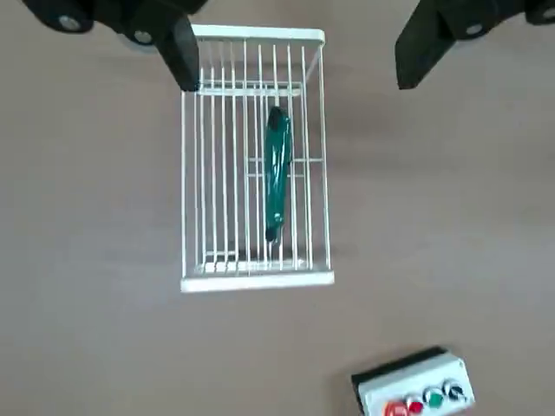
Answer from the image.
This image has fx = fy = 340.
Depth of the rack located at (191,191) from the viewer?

55.4 cm

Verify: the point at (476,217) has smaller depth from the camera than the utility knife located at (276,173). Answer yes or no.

No

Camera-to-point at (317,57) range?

48.6 cm

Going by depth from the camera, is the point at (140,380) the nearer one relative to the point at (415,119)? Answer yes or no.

Yes

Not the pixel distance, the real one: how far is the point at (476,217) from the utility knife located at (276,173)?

41.0 cm

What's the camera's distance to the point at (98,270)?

52.9 cm

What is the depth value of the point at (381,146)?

59.8 cm

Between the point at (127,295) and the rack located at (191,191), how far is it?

19.6 cm

